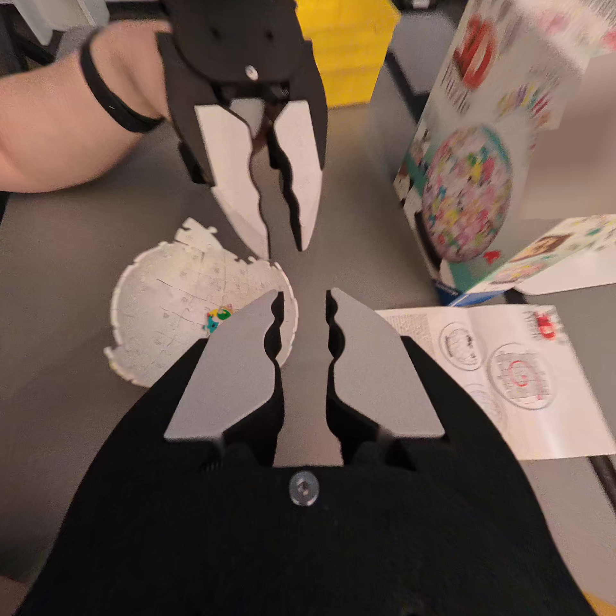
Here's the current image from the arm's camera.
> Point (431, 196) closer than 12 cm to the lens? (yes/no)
No
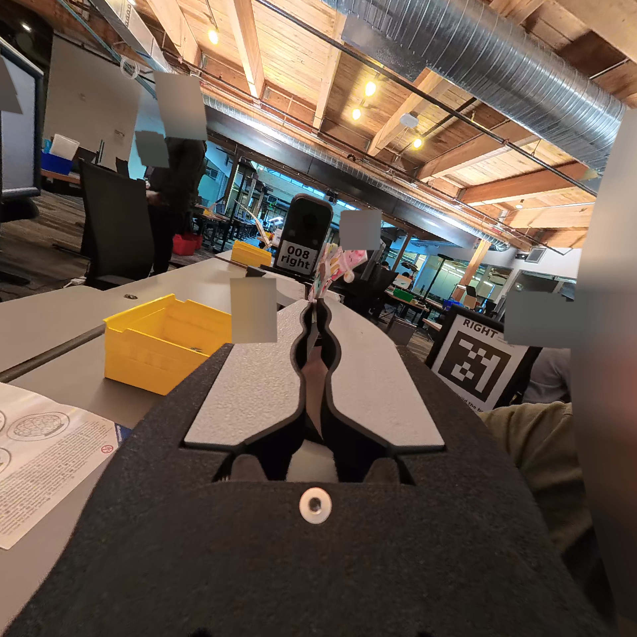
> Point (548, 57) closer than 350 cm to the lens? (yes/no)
Yes
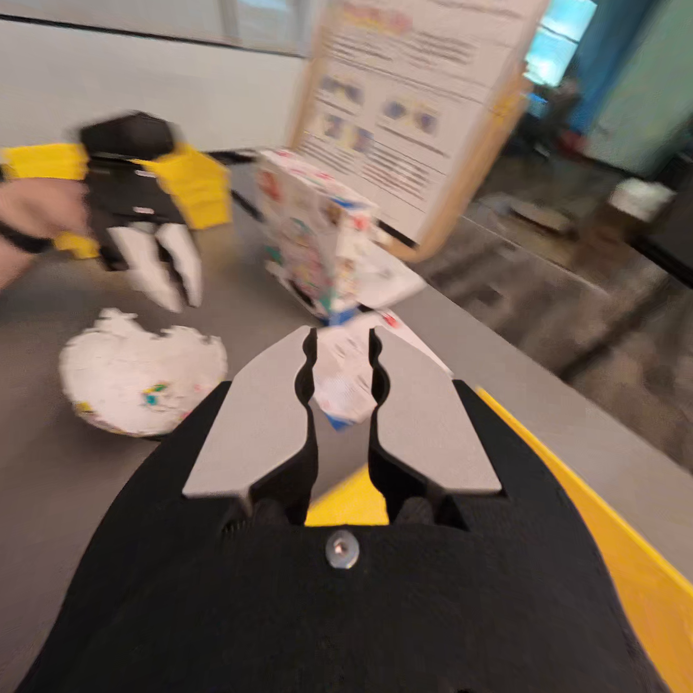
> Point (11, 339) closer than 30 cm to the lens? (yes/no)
No
